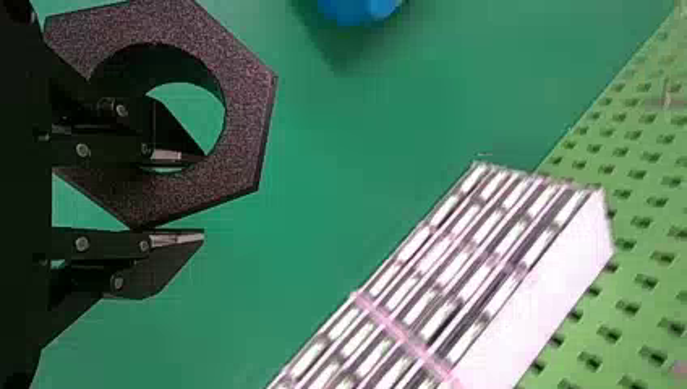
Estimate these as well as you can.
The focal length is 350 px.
From the lens, the drawer cabinets at (x=559, y=284) is about 49.8 cm away.
From the lens, the surface at (x=472, y=81) is about 60.7 cm away.
From the lens, the surface at (x=655, y=315) is about 47.7 cm away.
From the lens, the surface at (x=462, y=365) is about 42.5 cm away.
From the lens, the surface at (x=527, y=321) is about 47.8 cm away.
From the lens, the surface at (x=469, y=164) is about 65.6 cm away.
